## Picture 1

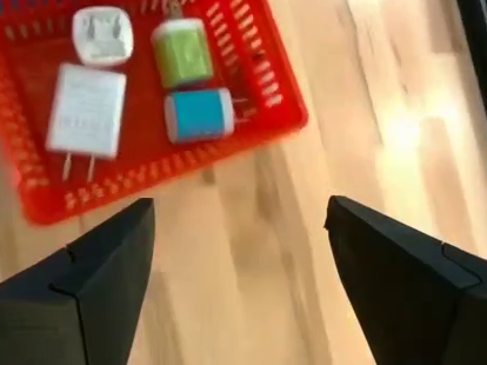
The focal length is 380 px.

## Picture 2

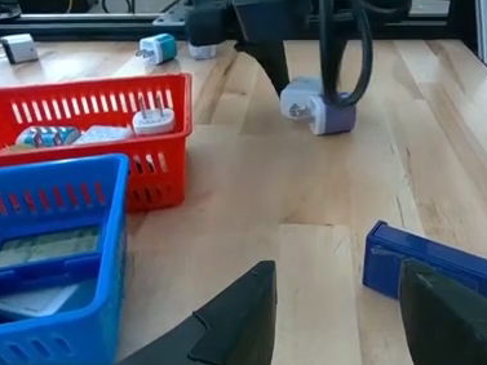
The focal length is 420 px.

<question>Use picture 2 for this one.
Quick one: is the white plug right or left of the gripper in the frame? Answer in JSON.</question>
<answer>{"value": "left"}</answer>
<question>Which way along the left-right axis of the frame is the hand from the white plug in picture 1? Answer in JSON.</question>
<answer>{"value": "right"}</answer>
